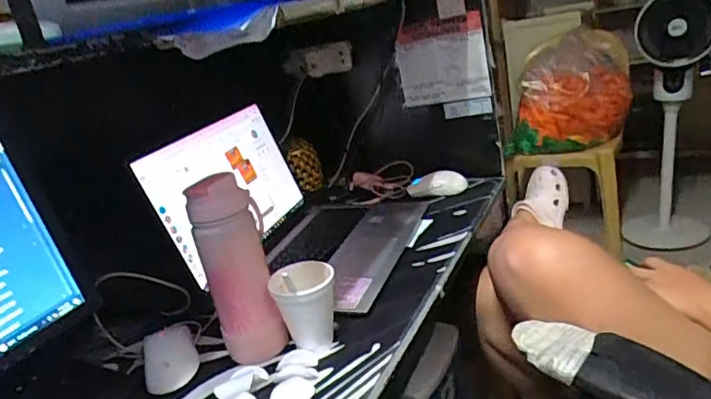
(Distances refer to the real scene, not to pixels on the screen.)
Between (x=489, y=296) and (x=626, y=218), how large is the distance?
54.01 inches

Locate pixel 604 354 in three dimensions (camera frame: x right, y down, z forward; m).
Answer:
(0.262, 0.163, 0.566)

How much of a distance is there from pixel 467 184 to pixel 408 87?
0.229 meters

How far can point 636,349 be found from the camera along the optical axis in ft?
1.882

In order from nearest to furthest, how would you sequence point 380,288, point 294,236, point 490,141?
point 380,288
point 294,236
point 490,141

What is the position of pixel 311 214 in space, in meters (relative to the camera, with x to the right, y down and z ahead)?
(-0.085, 0.030, 1.035)

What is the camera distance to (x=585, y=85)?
1.826 metres

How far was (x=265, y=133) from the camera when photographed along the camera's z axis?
1050 millimetres

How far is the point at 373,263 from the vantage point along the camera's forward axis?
796 mm

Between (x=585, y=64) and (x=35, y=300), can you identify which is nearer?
(x=35, y=300)

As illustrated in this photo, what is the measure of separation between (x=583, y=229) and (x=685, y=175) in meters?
0.766

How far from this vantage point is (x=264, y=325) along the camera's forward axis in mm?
659

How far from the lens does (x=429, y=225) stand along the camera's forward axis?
35.64 inches

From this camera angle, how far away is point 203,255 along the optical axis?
626mm

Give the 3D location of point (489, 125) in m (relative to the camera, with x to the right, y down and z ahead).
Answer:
(0.264, -0.145, 1.060)

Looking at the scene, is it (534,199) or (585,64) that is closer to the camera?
(534,199)

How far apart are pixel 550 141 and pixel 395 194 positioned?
0.999 m

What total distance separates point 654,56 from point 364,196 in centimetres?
119.9

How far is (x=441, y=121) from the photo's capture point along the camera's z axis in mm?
1092

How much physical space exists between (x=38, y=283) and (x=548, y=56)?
1731 millimetres

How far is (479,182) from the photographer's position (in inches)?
40.59

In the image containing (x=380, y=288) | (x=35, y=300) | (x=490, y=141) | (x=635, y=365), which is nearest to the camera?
(x=635, y=365)

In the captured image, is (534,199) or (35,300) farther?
(534,199)
